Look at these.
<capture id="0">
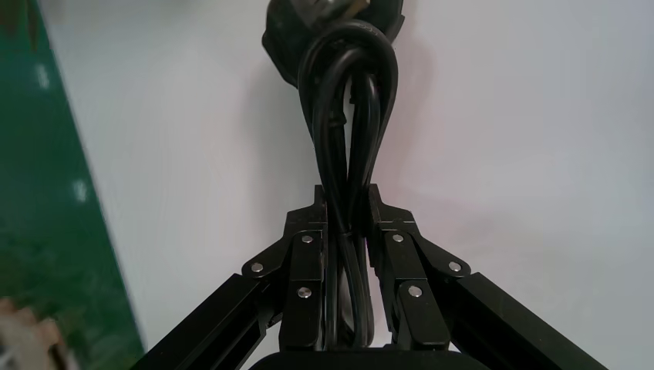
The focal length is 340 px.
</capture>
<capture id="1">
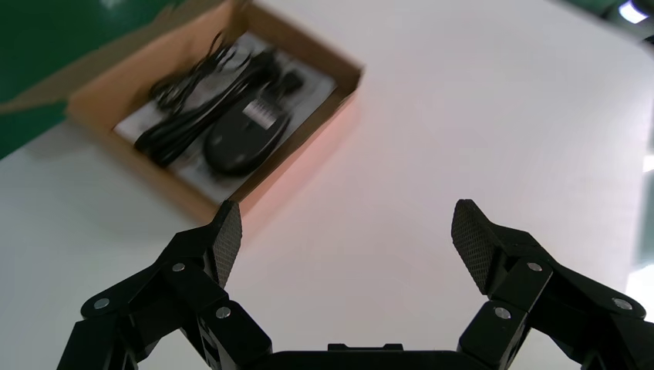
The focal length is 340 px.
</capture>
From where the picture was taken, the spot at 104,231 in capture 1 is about 11.2 inches away.
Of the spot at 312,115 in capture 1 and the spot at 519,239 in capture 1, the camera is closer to the spot at 519,239 in capture 1.
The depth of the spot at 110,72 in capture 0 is 9.8 inches.
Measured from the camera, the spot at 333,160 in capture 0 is 5.5 inches away.
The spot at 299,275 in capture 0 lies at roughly 3.9 inches from the camera.
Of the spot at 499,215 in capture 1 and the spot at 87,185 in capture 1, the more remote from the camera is the spot at 499,215 in capture 1.
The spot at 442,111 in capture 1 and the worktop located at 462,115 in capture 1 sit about 1.1 inches from each other.
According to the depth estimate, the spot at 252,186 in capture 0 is 9.2 inches from the camera.
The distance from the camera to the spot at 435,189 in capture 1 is 14.1 inches.
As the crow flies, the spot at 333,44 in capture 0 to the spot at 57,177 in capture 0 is 13.6 inches.
